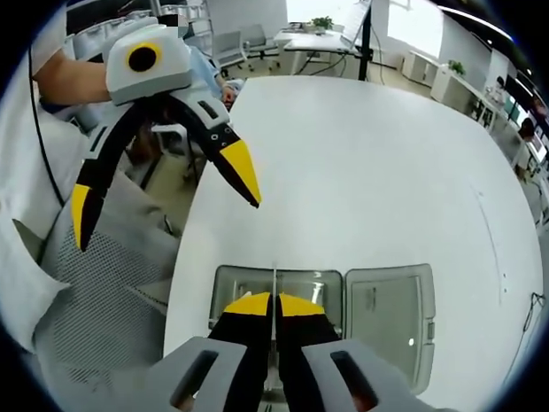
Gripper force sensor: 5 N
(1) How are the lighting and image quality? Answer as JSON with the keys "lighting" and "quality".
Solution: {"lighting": "bright indoor light", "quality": "somewhat soft, with fisheye distortion and dark corners"}
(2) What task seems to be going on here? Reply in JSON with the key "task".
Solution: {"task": "using a gripper to handle a clear plastic case on a white table"}
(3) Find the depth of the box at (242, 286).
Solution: Approximately 189 millimeters.
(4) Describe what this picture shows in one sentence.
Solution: A wide-angle view shows yellow-tipped gripper fingers over an open, clear plastic case on a white table, with another gripper at the left and an office-like room behind.
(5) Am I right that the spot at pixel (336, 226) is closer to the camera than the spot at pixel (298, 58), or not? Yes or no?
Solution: Yes.
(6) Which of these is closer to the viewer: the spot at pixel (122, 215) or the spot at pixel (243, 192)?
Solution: The spot at pixel (243, 192).
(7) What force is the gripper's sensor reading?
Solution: The gripper's force sensor reads 5 N.
